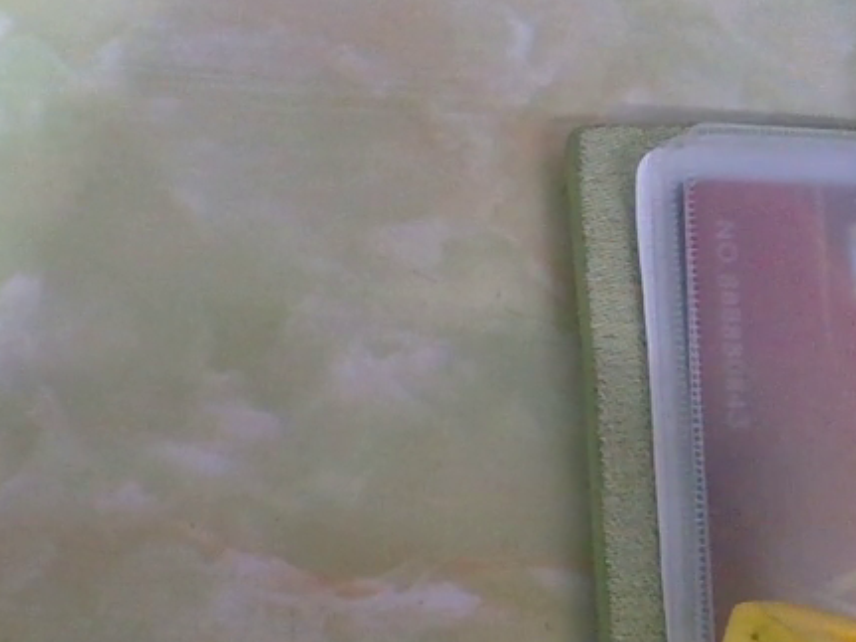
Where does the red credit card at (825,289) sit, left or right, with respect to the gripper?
right
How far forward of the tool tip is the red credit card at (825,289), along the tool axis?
3.1 cm
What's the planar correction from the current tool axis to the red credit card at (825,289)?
right 6.8 cm, up 2.7 cm
